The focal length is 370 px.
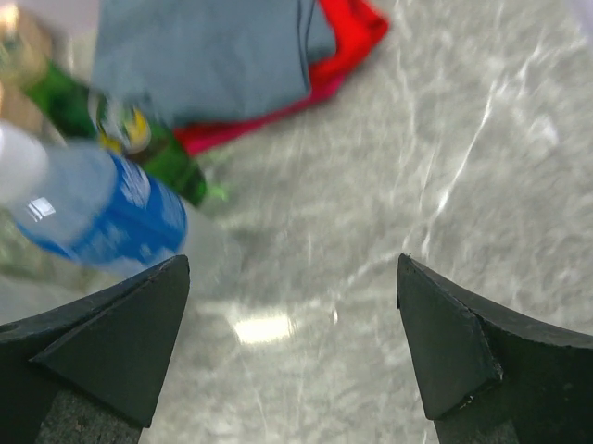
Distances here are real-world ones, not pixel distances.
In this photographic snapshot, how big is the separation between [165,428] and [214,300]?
0.11 meters

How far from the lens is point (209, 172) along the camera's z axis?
36.6 centimetres

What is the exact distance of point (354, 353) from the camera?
277 mm

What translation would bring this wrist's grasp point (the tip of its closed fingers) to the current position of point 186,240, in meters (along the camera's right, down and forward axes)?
(-0.071, -0.005, 0.088)

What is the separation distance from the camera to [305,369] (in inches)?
11.05

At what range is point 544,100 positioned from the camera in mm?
312

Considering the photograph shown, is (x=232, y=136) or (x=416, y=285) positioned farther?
(x=232, y=136)

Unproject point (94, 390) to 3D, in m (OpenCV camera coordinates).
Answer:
(-0.049, 0.040, 0.084)

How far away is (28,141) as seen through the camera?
0.15m

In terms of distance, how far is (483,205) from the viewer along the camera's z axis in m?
0.29

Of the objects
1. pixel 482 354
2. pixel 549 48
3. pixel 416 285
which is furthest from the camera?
pixel 549 48

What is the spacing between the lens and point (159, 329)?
4.74 inches

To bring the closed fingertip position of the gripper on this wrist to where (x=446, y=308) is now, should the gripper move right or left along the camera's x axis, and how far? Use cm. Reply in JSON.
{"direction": "right", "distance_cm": 4.3}

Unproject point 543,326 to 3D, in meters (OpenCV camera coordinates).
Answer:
(0.052, 0.023, 0.078)

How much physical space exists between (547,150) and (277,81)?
0.23 m

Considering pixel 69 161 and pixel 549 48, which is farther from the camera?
pixel 549 48

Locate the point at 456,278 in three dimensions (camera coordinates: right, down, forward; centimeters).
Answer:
(11.8, 4.5, 27.8)

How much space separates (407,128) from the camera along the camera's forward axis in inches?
13.11

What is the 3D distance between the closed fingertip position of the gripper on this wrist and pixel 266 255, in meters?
0.17

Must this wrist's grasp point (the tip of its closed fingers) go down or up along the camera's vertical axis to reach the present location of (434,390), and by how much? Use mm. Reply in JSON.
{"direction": "down", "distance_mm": 31}

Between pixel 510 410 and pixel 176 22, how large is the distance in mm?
421

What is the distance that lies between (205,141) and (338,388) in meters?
0.26

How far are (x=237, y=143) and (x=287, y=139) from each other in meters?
0.05

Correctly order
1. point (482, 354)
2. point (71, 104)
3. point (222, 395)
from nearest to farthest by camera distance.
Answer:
point (482, 354) → point (71, 104) → point (222, 395)

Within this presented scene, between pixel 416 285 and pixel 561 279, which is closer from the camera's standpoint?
pixel 416 285

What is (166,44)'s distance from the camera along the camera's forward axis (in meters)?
0.36

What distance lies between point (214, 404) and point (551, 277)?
274 millimetres
